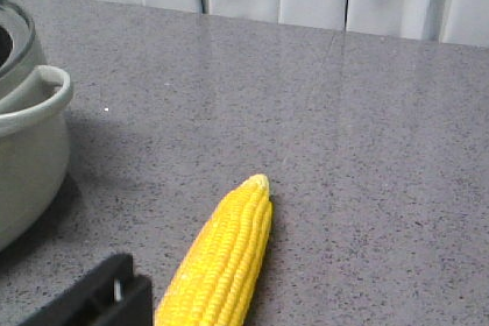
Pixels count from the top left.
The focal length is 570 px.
Tell me the sideways distance I'd have to cover to line up with the pot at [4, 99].
(1) 0.19 m left (2) 0.19 m right
1
How far to go forward till I'm level with the pot?
(1) 0.14 m (2) 0.24 m
2
